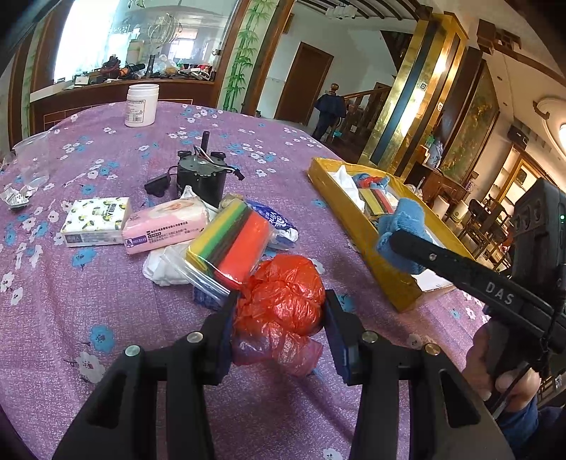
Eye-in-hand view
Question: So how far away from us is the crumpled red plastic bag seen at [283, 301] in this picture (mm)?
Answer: About 99 mm.

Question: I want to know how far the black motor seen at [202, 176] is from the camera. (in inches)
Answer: About 8 in.

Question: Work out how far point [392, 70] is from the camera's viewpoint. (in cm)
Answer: About 344 cm.

